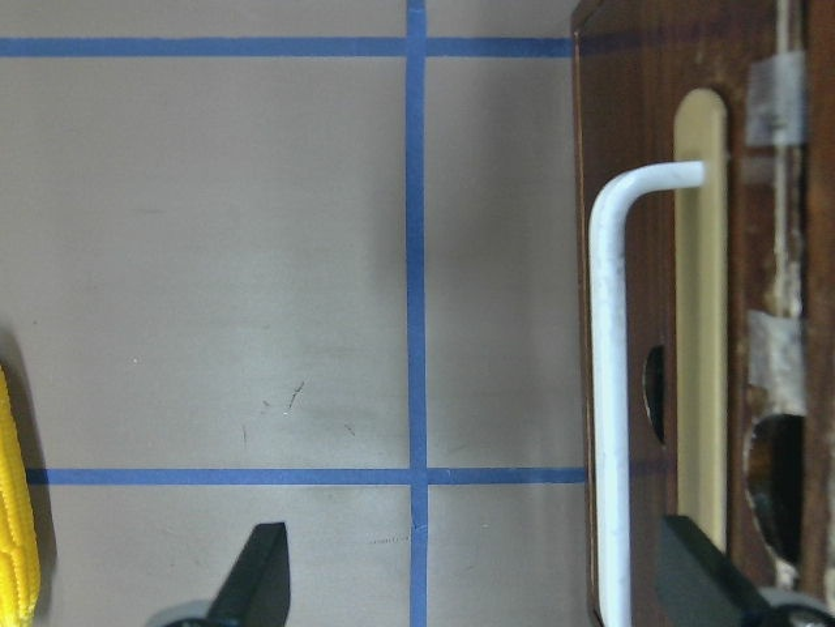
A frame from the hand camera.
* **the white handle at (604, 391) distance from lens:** 7.5 inches
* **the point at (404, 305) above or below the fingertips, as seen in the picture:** Above
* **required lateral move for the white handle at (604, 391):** Right
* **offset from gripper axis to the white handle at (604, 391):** 1.8 inches right and 1.2 inches up
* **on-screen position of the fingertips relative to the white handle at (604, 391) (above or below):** Below
